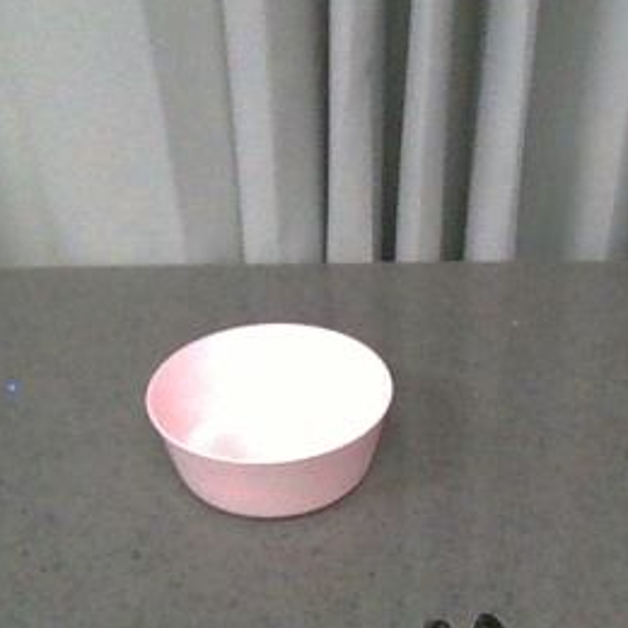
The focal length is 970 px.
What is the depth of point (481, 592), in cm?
42.7
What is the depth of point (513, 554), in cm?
44.8
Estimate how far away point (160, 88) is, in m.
0.629
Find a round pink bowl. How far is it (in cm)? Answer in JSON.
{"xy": [266, 411], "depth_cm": 53.1}
